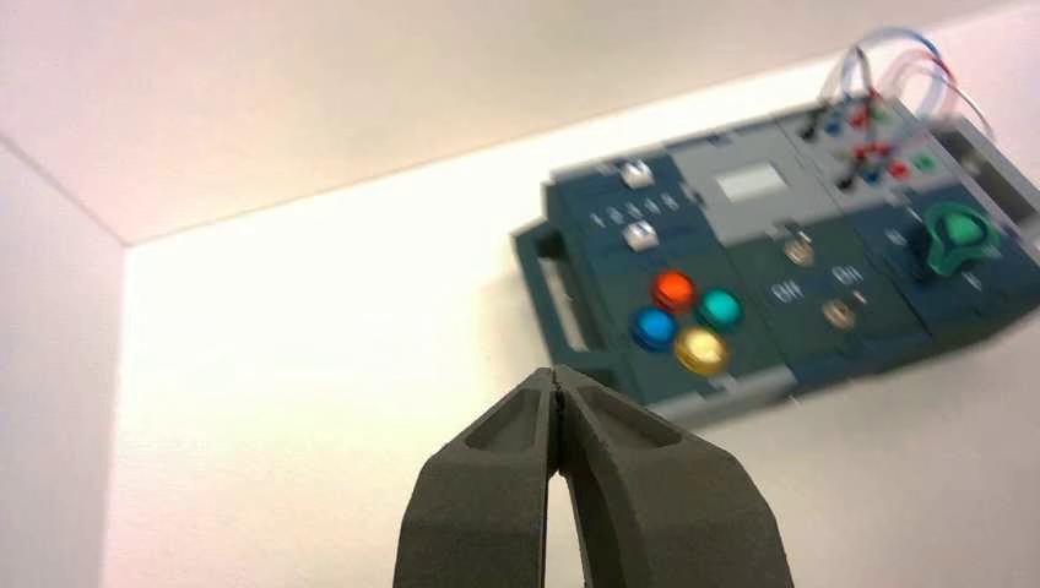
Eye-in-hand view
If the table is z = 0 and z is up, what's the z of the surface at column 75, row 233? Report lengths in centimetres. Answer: 5.3
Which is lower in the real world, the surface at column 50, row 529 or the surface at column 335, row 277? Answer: surface at column 335, row 277
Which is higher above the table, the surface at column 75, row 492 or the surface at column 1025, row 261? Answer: surface at column 1025, row 261
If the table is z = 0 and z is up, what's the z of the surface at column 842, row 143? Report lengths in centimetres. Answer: 7.6
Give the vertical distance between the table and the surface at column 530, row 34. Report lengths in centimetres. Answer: 10.7
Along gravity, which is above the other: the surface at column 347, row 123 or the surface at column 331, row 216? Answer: surface at column 347, row 123
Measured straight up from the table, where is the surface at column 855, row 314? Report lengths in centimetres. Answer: 7.5
